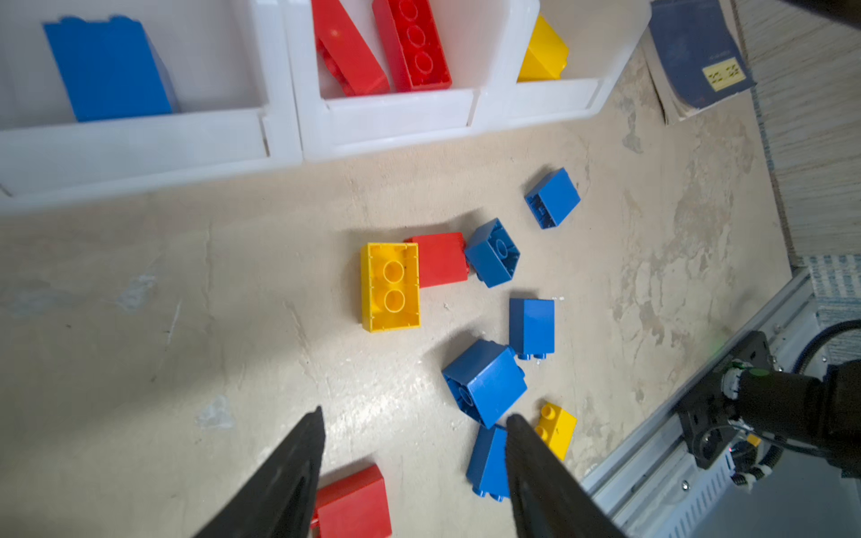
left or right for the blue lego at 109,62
Should be left.
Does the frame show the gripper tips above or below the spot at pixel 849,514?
In the frame, the gripper tips are above the spot at pixel 849,514.
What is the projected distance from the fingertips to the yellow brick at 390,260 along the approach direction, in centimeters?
10.1 cm more.
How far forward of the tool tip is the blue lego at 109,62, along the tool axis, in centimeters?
About 8.5 cm along the axis.
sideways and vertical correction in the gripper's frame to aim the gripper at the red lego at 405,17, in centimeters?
The gripper should go 0.3 cm to the left and 13.0 cm up.
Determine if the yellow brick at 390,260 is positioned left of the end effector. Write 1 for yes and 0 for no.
1
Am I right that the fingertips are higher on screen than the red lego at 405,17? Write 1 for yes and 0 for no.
0.
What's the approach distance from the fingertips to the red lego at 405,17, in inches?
6.8 in.
